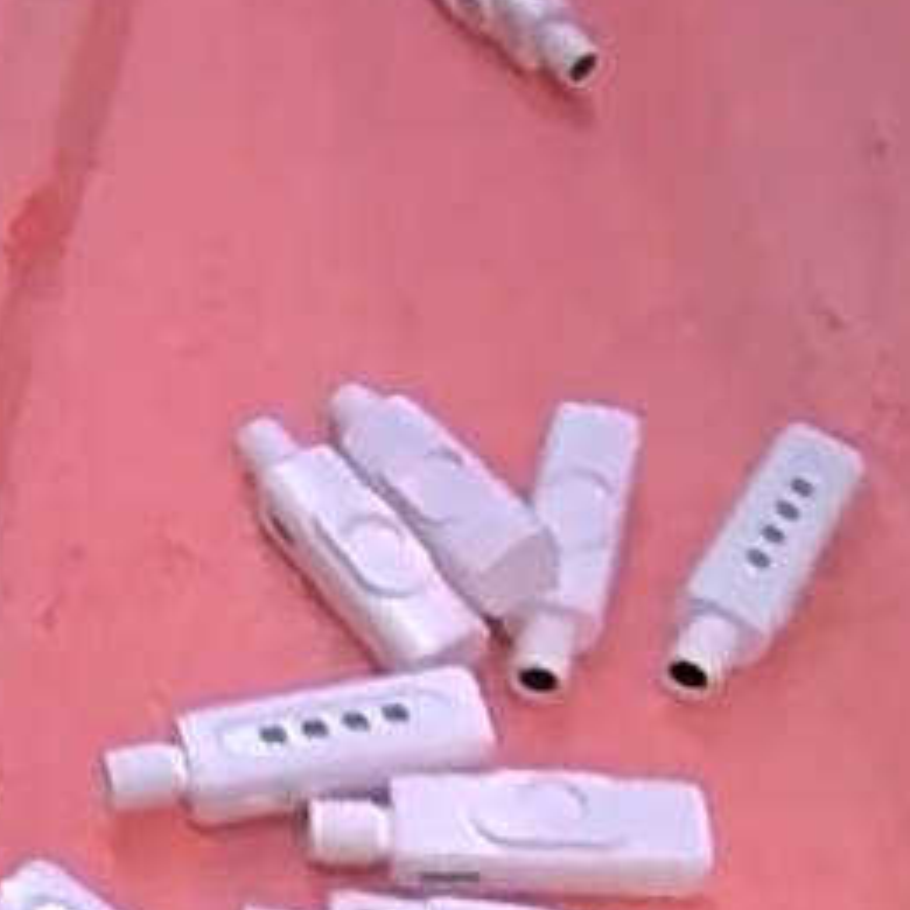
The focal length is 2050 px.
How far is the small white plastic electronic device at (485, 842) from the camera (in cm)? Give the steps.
Opposite edges: (306, 829), (714, 842)
True span: about 5.9 cm
Span in the image = sqrt((714 - 306)^2 + (842 - 829)^2) = 408 px
Depth = focal length * true span / span in the image = 2050 * 5.9 / 408 = 29.6 cm
